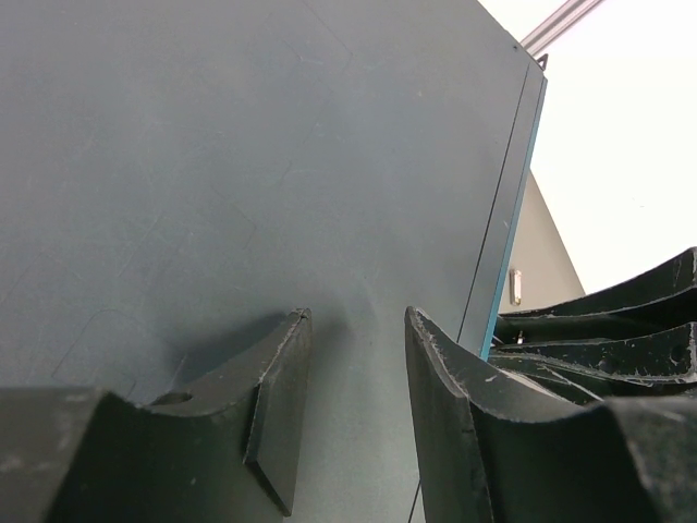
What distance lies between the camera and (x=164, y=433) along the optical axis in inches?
1.75

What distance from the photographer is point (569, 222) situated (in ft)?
2.63

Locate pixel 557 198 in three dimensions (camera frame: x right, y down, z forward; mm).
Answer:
(390, -122, 814)

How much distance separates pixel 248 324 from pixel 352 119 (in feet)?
0.34

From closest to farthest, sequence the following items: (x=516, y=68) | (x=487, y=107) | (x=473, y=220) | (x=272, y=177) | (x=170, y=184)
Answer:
1. (x=170, y=184)
2. (x=272, y=177)
3. (x=473, y=220)
4. (x=487, y=107)
5. (x=516, y=68)

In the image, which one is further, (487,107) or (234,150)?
(487,107)

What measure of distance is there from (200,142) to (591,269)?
803mm

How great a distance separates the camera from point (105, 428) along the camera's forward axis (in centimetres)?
3.6

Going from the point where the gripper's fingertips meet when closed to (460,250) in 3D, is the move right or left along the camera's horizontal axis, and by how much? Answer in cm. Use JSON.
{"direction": "right", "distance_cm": 5.1}

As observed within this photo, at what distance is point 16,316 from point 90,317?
0.02 m

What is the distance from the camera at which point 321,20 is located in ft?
0.64

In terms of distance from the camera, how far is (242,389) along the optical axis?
7.9 cm

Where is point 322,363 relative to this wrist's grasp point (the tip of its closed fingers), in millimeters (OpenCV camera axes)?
(-12, 18, 8)

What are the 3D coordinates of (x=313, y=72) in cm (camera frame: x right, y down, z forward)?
(-1.8, -8.3, 18.5)

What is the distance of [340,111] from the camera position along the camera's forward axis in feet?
0.62

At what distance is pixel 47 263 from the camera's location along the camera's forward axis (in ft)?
0.39

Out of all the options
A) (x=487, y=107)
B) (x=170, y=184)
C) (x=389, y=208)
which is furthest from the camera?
(x=487, y=107)

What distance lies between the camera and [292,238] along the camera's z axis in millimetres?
162

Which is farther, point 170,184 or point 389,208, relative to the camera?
point 389,208

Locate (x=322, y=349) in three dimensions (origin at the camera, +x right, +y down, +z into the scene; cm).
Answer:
(-1.2, 3.2, 15.9)

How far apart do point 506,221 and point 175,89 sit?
17.2 centimetres

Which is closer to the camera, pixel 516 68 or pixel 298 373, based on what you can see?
pixel 298 373

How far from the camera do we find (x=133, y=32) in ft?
0.48

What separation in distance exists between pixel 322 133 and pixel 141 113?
0.230ft

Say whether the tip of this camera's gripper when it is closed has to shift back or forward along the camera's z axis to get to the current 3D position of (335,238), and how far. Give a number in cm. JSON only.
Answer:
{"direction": "forward", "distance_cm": 2.3}

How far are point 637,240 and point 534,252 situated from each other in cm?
18.1

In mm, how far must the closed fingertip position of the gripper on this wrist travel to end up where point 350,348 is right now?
21
